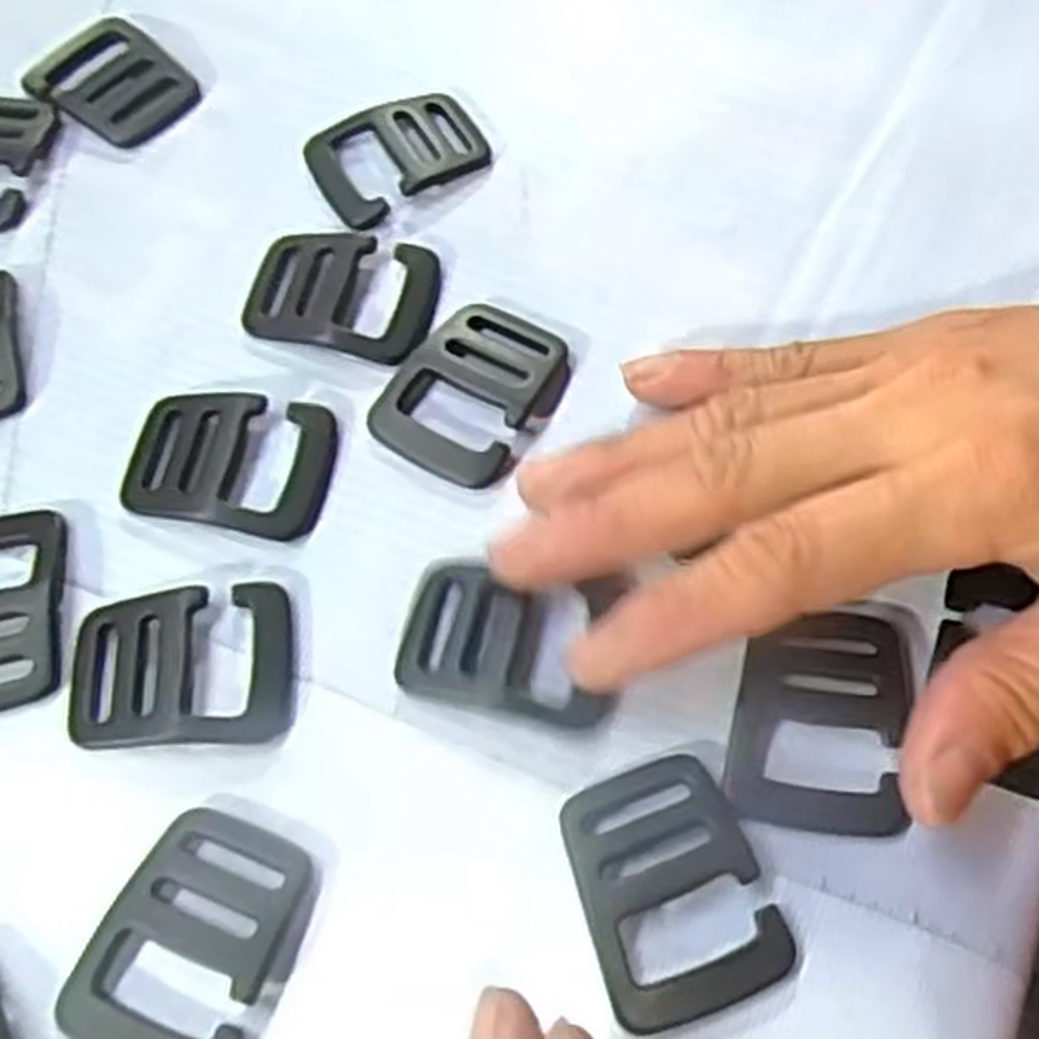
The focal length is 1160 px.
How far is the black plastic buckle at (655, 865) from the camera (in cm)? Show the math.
Endpoints: (622, 773), (721, 1014)
Real size ≈ 4.7 cm
Size in pixels = sqrt((721 - 622)^2 + (1014 - 773)^2) = 261 px
Distance from the camera = focal length * real size / size in pixels = 1160 * 4.7 / 261 = 20.9 cm
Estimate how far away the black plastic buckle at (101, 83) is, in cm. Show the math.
Endpoints: (62, 43), (163, 133)
Real size ≈ 3.5 cm
Size in pixels = sqrt((163 - 62)^2 + (133 - 43)^2) = 135 px
Distance from the camera = focal length * real size / size in pixels = 1160 * 3.5 / 135 = 30.1 cm
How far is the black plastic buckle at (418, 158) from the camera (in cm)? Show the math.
Endpoints: (321, 194), (468, 115)
Real size ≈ 4.2 cm
Size in pixels = sqrt((468 - 321)^2 + (194 - 115)^2) = 167 px
Distance from the camera = focal length * real size / size in pixels = 1160 * 4.2 / 167 = 29.2 cm
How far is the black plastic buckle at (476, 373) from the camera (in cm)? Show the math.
Endpoints: (527, 320), (421, 469)
Real size ≈ 4.1 cm
Size in pixels = sqrt((527 - 421)^2 + (469 - 320)^2) = 183 px
Distance from the camera = focal length * real size / size in pixels = 1160 * 4.1 / 183 = 26.0 cm
